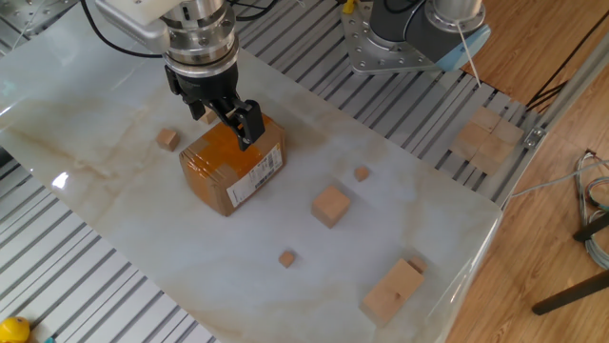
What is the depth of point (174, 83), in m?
0.603
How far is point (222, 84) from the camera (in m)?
0.520
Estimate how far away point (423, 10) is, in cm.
88.2
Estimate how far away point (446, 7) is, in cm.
79.8
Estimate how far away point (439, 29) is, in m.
0.839
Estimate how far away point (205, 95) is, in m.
0.526
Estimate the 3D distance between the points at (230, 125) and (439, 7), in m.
0.484
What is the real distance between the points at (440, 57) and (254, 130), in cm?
48.8
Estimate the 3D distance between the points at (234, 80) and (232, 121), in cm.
6.1
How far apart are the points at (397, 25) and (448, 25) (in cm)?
13.5
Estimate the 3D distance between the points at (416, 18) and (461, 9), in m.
0.119
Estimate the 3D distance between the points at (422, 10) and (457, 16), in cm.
9.8
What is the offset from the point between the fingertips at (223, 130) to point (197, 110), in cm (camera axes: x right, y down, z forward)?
-3.7, -2.8, -0.2
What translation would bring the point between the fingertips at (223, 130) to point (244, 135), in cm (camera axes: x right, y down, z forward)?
3.9, 1.3, -5.8
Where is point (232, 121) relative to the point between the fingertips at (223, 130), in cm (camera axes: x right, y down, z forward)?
2.6, -0.5, -7.2
